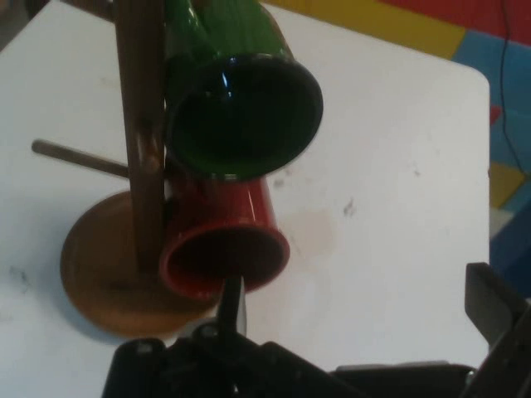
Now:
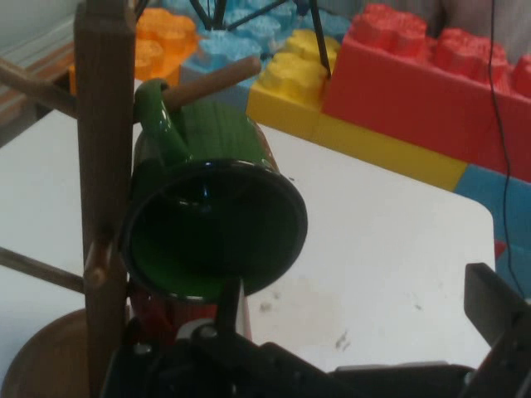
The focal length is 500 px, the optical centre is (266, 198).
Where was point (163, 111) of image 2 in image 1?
[189, 9]
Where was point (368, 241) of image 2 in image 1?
[371, 116]
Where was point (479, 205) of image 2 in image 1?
[477, 73]
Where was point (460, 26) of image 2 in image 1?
out of view
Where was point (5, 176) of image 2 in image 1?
[17, 73]
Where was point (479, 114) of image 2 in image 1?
out of view
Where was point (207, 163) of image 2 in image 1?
[232, 59]
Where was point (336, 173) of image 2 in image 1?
[338, 50]
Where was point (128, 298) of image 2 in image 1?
[165, 180]
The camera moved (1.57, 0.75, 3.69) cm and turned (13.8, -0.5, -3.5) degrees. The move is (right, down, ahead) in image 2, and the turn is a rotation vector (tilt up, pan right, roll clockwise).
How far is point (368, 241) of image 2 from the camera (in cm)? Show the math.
Match in image 1: (371, 116)
Lens distortion: small
Corrected for the turn = (371, 116) rotated by (-13.8, 0.5, 3.5) degrees = (376, 244)
Shift in x = 376 − 368 = 8 px, too small to triangulate
Estimated depth ≈ 60.0 cm
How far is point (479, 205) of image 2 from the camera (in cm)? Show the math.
Match in image 1: (477, 73)
Lens distortion: small
Corrected for the turn = (477, 73) rotated by (-13.8, 0.5, 3.5) degrees = (480, 208)
Shift in y = 208 − 205 = 3 px, too small to triangulate
Estimated depth ≈ 69.7 cm
